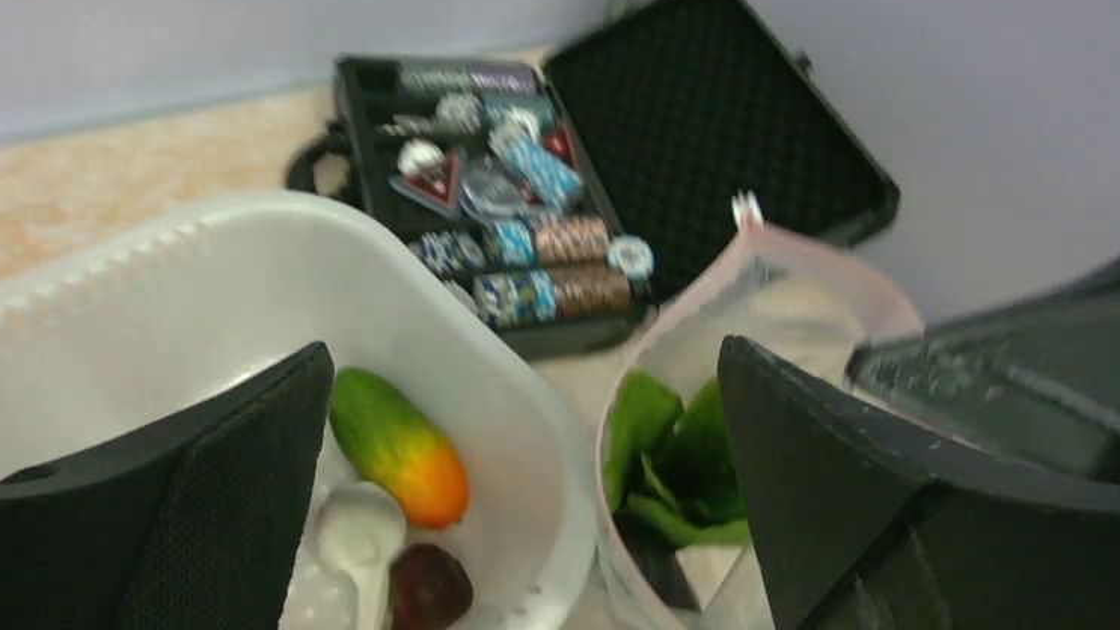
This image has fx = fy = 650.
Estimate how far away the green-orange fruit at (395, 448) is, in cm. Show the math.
Physical size ≈ 5.1 cm
Edge pixels: (367, 479), (426, 417)
Size in pixels = √((426 − 367)² + (479 − 417)²) = 86 px
Depth = focal length × physical size ÷ size in pixels = 650 × 5.1 ÷ 86 = 38.5 cm
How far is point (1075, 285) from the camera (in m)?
0.193
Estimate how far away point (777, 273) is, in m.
0.238
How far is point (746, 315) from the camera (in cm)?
24.5
